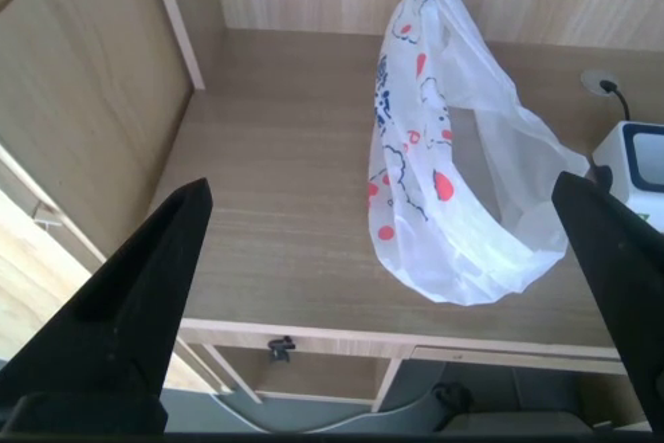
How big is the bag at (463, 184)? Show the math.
Real span ≈ 27.1 cm
Opposite edges: (377, 73), (536, 279)
Span in pixels = √((536 - 377)² + (279 - 73)²) = 260 px
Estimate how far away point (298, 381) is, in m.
0.967
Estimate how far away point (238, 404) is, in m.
1.046
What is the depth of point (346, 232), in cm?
49.0
